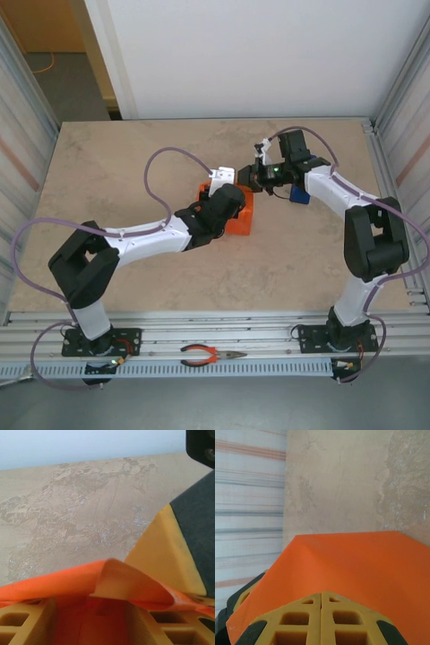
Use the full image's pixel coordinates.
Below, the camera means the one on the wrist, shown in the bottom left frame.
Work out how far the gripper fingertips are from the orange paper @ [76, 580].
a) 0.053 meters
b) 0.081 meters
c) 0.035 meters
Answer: c
